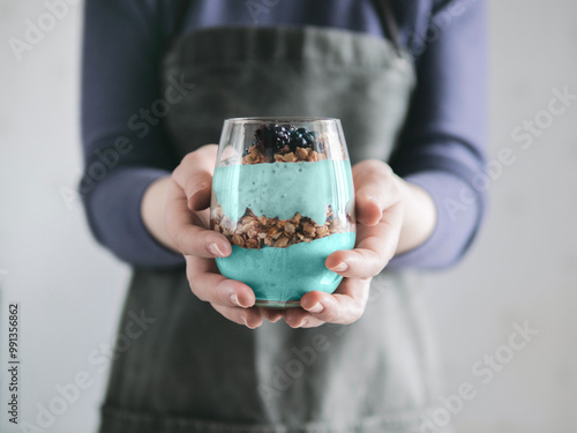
Give your best guess for how wide the glass cup at (282, 206) is. (in cm)
8.7
